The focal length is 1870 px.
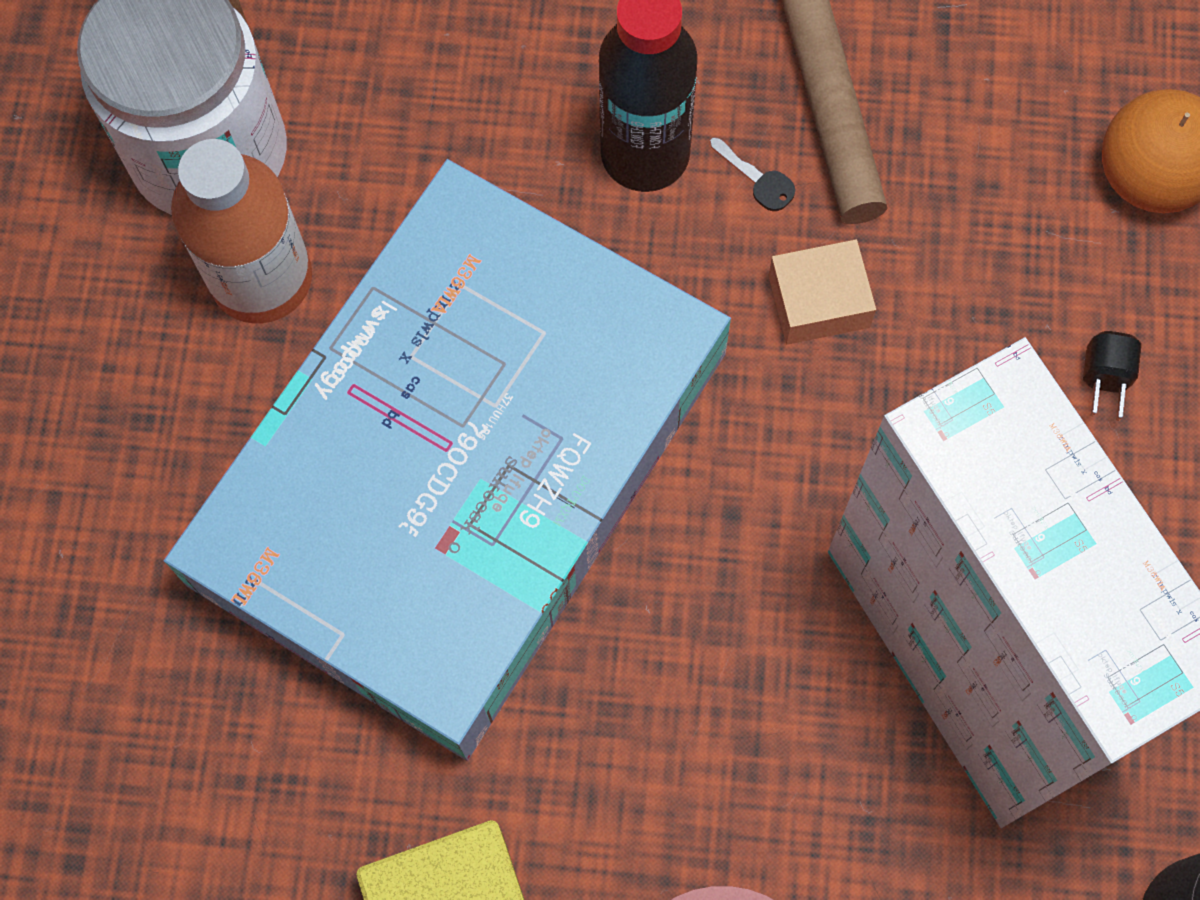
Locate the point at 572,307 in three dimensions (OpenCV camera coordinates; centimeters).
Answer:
(-1.3, -6.9, 90.9)

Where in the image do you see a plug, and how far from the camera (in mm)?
(1111, 365), 921 mm

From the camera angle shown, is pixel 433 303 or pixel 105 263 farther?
pixel 105 263

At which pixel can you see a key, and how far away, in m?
(764, 183), 0.981 m

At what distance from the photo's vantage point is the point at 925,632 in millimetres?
828

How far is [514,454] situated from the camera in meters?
0.89

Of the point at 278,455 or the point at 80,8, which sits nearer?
the point at 278,455

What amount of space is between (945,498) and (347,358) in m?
0.32

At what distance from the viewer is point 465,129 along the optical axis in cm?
99.6

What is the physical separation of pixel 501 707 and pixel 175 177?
308 millimetres

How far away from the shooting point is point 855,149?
0.96m

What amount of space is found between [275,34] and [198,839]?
0.43 meters

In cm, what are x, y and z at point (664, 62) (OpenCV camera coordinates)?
(3.0, -18.1, 87.4)

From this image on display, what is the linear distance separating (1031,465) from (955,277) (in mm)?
269

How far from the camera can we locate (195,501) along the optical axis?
93.4 cm

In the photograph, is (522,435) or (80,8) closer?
(522,435)

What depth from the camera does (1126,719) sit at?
0.69 metres

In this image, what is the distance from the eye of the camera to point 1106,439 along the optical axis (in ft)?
3.08

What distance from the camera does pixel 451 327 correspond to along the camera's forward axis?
906 mm
